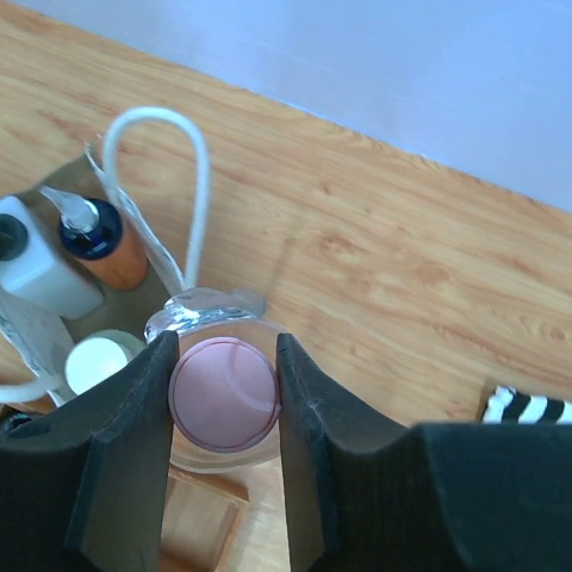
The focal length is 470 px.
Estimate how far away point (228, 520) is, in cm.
46.6
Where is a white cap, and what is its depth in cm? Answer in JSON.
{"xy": [78, 211], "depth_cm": 35.7}
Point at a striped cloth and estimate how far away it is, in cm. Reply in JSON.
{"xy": [509, 405], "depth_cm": 48.1}
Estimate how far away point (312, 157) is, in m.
0.566
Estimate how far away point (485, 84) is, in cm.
43.4
